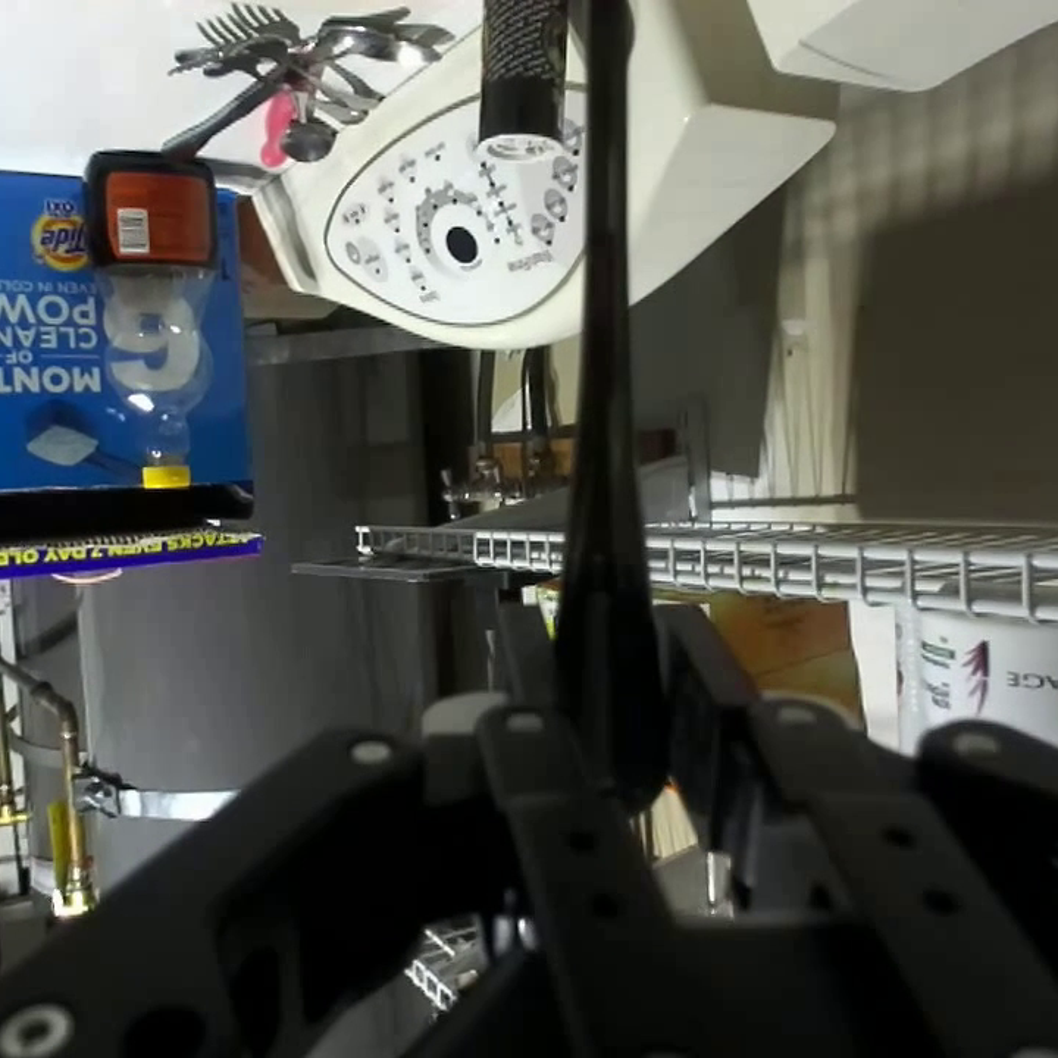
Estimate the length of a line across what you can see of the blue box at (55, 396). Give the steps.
Actual size ≈ 29.4 cm
Opposite edges: (40, 176), (67, 570)
Apparent size = √((67 - 40)² + (570 - 176)²) = 395 px
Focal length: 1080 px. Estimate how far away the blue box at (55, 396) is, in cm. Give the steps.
Distance from the camera = focal length · actual size / apparent size = 1080 · 29.4 / 395 = 80.4 cm
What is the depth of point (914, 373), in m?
0.78
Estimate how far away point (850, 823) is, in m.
0.10
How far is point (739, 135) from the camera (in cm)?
51.6
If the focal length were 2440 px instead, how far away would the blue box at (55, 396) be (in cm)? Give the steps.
Distance from the camera = focal length · actual size / apparent size = 2440 · 29.4 / 395 = 181.6 cm
